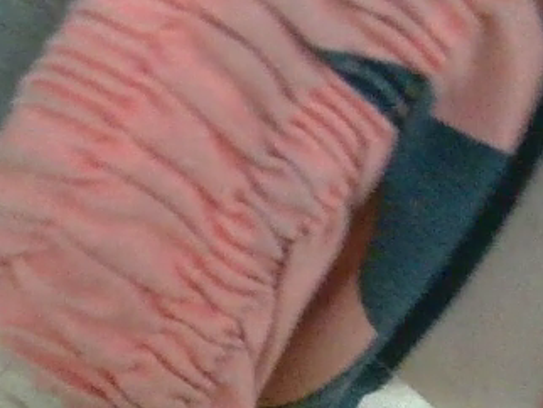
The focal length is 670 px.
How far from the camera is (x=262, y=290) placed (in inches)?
2.62

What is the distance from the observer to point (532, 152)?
7.9 centimetres

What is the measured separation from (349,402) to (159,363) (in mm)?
36

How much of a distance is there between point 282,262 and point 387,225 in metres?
0.014

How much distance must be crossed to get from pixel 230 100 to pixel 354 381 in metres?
0.044

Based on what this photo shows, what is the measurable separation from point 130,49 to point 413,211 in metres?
0.036

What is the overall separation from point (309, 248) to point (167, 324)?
0.016 meters

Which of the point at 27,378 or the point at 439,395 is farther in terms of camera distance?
the point at 439,395

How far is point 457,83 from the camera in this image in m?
0.070

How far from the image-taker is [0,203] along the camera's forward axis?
0.058 meters

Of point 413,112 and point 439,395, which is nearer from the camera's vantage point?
point 413,112

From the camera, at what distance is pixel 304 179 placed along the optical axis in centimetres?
6.6

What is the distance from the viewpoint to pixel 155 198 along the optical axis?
0.199ft

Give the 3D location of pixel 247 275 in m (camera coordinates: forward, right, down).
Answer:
(0.066, -0.003, 0.007)

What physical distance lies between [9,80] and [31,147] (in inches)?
0.45

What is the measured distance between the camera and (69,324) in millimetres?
61

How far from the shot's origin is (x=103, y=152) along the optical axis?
0.193ft

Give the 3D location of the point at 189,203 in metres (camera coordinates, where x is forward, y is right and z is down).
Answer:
(0.062, -0.008, 0.000)

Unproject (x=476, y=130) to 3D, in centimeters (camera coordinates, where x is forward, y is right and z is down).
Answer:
(7.3, 2.1, -0.8)

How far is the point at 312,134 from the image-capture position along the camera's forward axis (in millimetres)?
65
